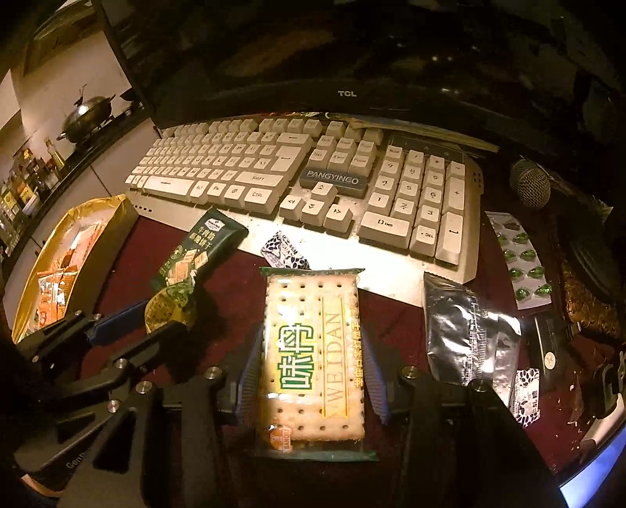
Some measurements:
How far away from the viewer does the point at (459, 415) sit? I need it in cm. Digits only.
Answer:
6.1
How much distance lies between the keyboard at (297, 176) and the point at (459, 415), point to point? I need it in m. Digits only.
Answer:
0.210
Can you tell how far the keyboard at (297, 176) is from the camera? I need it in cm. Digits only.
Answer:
20.9
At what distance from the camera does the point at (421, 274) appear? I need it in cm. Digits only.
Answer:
15.1
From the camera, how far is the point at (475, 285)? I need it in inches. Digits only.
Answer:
5.5
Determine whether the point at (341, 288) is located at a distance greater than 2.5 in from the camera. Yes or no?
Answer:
Yes
